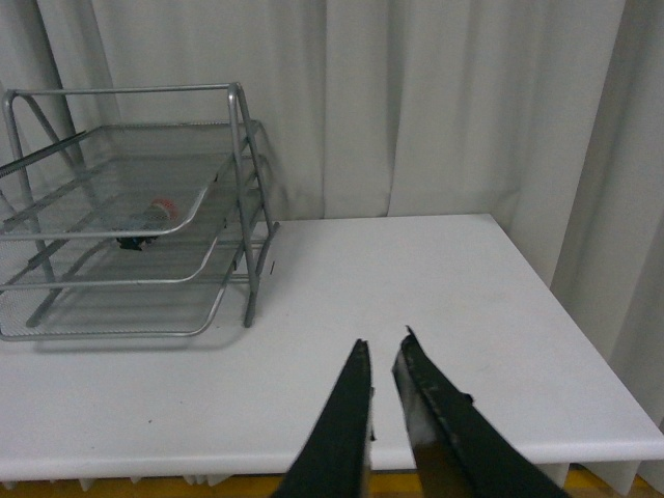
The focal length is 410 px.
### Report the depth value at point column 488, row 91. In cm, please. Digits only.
62.3

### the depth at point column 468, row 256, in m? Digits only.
0.625

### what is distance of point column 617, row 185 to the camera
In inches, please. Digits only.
24.7

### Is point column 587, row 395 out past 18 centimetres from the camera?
yes

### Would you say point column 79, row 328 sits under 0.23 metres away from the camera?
no

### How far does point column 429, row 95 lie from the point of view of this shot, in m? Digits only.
0.616

